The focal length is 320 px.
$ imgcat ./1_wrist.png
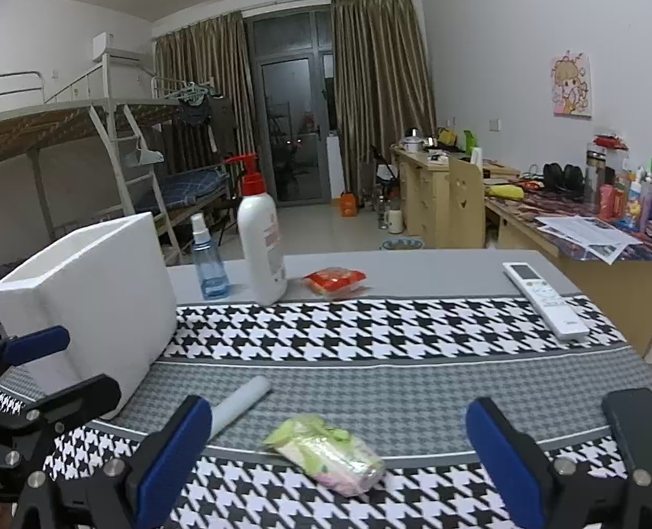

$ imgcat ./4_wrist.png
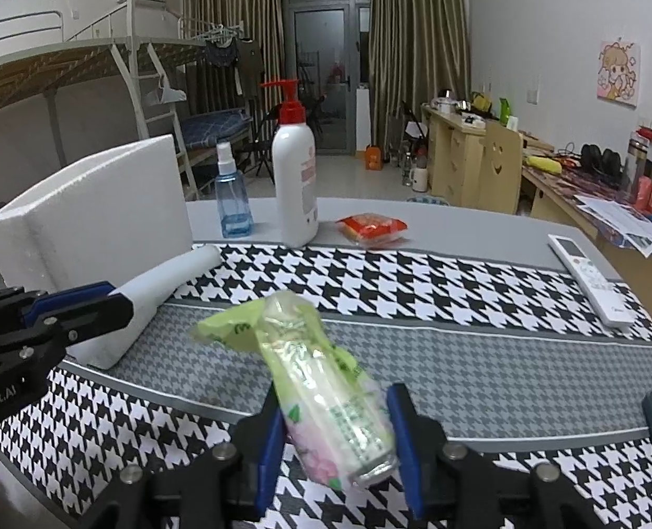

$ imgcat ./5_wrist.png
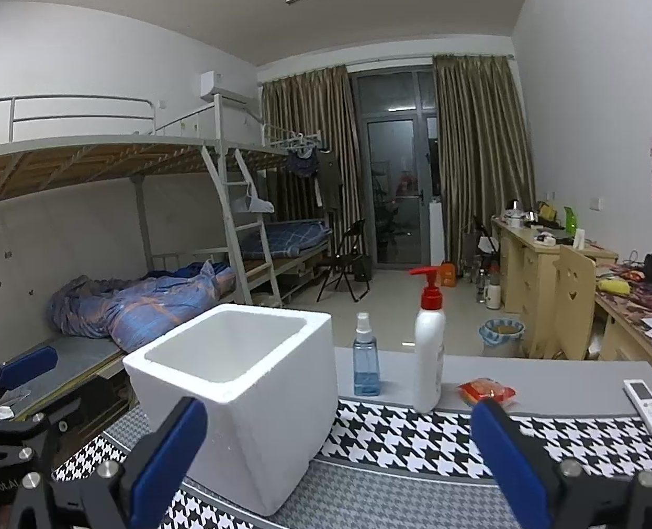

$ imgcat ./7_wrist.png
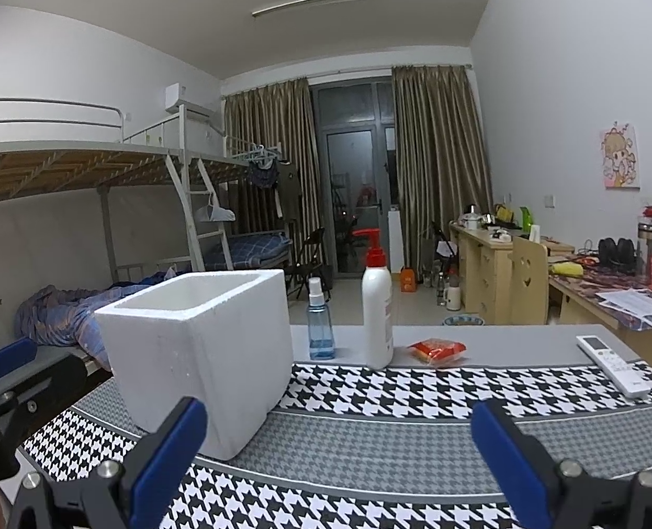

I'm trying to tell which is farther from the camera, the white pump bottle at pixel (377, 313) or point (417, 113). point (417, 113)
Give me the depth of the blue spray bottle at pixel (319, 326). 0.49 m
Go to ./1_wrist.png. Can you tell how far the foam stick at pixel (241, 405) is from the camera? 0.26 m
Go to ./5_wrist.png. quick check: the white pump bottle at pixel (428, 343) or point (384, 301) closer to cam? the white pump bottle at pixel (428, 343)
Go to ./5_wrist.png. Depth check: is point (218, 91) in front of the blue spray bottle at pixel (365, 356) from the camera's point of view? no
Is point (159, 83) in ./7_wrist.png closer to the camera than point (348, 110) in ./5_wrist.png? yes
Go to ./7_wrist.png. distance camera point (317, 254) 3.74 m
